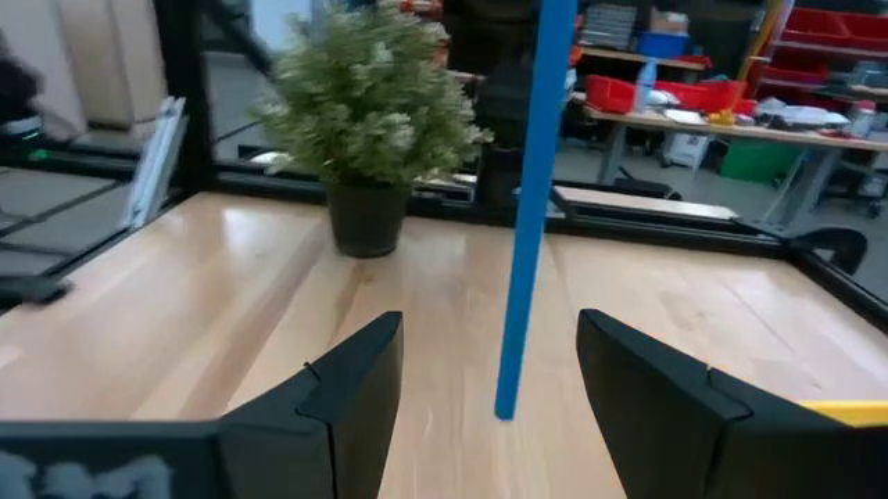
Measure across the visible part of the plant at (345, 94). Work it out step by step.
True span ≈ 15.2 cm
Endpoints: (277, 93), (465, 98)
Apparent span = √((465 − 277)² + (98 − 93)²) = 188 px
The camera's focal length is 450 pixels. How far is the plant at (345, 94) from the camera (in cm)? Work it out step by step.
Distance from the camera = focal length × true span / apparent span = 450 × 15.2 / 188 = 36.4 cm
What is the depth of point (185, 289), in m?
0.360
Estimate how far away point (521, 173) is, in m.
0.528
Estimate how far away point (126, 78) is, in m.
3.214
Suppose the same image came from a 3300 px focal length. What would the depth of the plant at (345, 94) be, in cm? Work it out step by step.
Distance from the camera = focal length × true span / apparent span = 3300 × 15.2 / 188 = 266.8 cm
